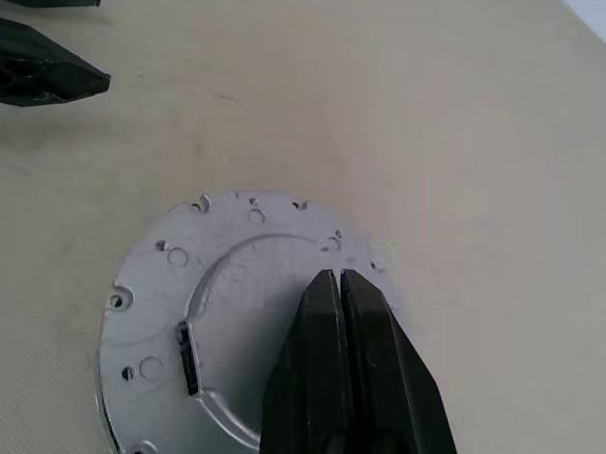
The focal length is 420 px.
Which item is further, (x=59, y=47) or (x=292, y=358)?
(x=59, y=47)

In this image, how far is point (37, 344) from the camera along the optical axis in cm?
13.3

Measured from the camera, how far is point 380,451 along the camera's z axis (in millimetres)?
59

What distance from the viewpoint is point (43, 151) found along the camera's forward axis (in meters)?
0.17

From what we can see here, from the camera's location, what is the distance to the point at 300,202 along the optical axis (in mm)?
124

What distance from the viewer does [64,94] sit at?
0.16 metres

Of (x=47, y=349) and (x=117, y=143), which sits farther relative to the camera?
(x=117, y=143)

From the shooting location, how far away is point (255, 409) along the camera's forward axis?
0.293 ft

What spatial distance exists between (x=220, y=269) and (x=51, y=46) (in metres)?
0.11

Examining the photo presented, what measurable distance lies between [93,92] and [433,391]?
163mm

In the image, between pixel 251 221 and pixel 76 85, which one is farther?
pixel 76 85

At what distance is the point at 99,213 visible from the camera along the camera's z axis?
16.5cm

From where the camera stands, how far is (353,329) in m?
0.08

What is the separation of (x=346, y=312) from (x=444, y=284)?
0.13m

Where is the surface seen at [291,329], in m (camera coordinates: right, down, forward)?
(-0.002, 0.021, 0.087)

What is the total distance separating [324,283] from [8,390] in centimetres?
10.4

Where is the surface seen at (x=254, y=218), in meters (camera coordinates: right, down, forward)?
(-0.013, -0.002, 0.114)

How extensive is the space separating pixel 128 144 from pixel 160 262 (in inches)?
4.30

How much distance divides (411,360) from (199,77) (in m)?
0.20

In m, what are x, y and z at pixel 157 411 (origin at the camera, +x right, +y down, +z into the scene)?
(-0.029, 0.037, 0.084)

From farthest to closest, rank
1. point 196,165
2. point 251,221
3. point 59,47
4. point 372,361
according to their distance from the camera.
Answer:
point 196,165 → point 59,47 → point 251,221 → point 372,361

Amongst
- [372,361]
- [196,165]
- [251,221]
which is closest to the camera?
[372,361]

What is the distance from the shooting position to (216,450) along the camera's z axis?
0.08m
